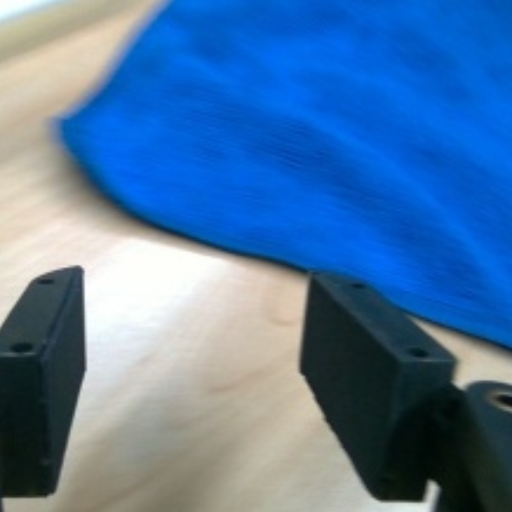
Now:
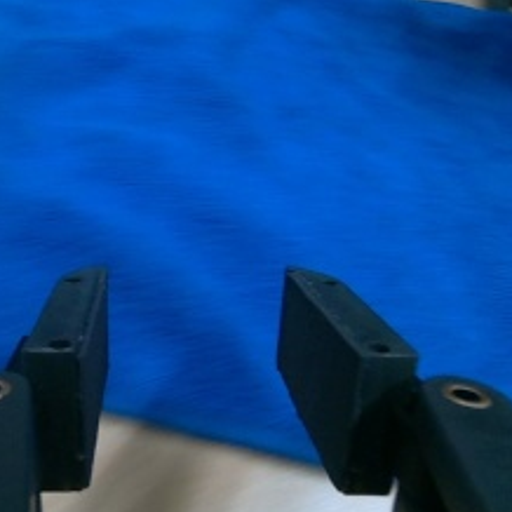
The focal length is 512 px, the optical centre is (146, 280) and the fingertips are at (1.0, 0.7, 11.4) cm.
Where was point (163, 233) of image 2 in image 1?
[392, 162]
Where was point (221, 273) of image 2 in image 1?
[448, 201]
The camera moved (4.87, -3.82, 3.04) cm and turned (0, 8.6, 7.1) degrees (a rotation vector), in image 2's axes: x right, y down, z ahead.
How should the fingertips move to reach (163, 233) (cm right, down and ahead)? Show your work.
Same point in image 1: (392, 162)
Lens distortion: small
With the camera's turn undone = (392, 162) rotated by (0, -8.6, -7.1) degrees = (288, 145)
Disparity in x = 288 - 163 = 125 px
Pixels from centre = 288 - 146 = 142 px
Depth = (focal length · move right - pixels from centre · move ahead) / disparity = (512 · 4.87 - 142 · 3.04) / 125 = (2493.44 - 431.68) / 125 = 2061.76 / 125 = 16.5 cm
Right of the camera = (x - centre x) · depth / focal length = (163 - 146) · 16.5 / 512 = 0.5 cm
Down from the camera = (y - centre y) · depth / focal length = (233 - 280) · 16.5 / 512 = -1.5 cm
From the fingertips = (right, down, depth) - fingertips = (0.5, -1.5, 16.5) - (1.0, 0.7, 11.4) = (-0.5, -2.2, 5.1) cm
Between the fingers? no
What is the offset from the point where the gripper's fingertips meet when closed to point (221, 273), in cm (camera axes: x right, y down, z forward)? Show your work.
Same point in image 1: (448, 201)
Lens distortion: small
With the camera's turn undone = (448, 201) rotated by (0, -8.6, -7.1) degrees = (341, 177)
Disparity in x = 341 - 221 = 120 px
Pixels from centre = 341 - 146 = 195 px
Depth = (focal length · move right - pixels from centre · move ahead) / disparity = (512 · 4.87 - 195 · 3.04) / 120 = (2493.44 - 592.8) / 120 = 1900.64 / 120 = 15.8 cm
Right of the camera = (x - centre x) · depth / focal length = (221 - 146) · 15.8 / 512 = 2.3 cm
Down from the camera = (y - centre y) · depth / focal length = (273 - 280) · 15.8 / 512 = -0.2 cm
From the fingertips = (right, down, depth) - fingertips = (2.3, -0.2, 15.8) - (1.0, 0.7, 11.4) = (1.3, -0.9, 4.4) cm
Between the fingers? no
